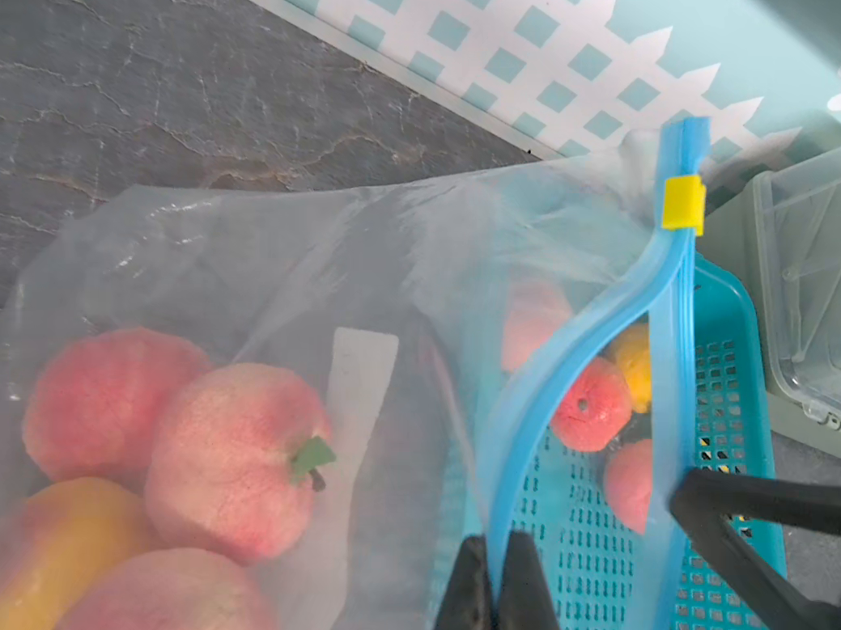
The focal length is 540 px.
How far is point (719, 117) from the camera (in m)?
0.54
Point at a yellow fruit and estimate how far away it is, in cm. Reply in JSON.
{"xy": [80, 525], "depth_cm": 22.1}
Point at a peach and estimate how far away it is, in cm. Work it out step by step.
Pixel: (112, 380)
Edge pixels: (48, 364), (153, 431)
Span in pixels = √((153 - 48)² + (431 - 364)²) = 125 px
Real span ≈ 6.0 cm
Distance from the camera = focal length × real span / span in pixels = 540 × 6.0 / 125 = 25.9 cm
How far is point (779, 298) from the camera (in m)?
0.48
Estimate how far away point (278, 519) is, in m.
0.25
